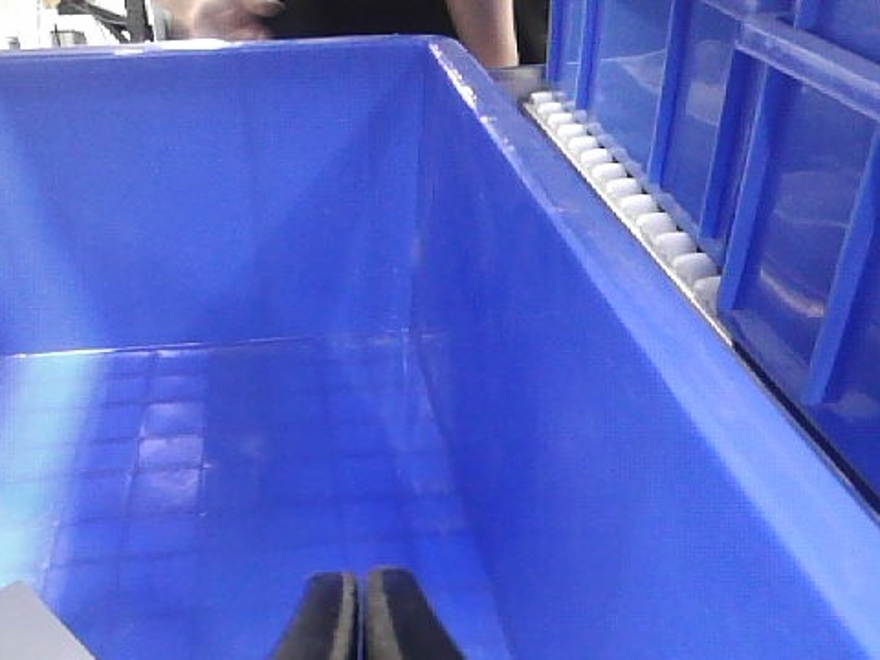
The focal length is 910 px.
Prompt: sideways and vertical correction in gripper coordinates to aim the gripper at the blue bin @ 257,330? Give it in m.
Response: left: 0.053; down: 0.081

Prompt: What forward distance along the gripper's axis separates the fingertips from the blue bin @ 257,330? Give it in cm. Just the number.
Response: 42.8

